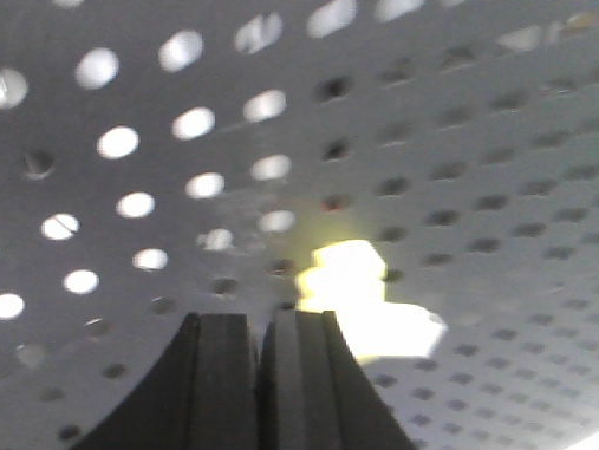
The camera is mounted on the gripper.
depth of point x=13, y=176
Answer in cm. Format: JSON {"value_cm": 11.2}
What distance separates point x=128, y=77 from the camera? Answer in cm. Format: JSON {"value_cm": 11.2}
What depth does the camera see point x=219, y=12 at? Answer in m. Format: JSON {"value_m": 0.113}
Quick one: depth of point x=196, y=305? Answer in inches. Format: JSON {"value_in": 5.9}
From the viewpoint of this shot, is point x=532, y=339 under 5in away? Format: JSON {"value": false}
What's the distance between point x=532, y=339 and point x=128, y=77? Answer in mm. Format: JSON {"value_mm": 178}
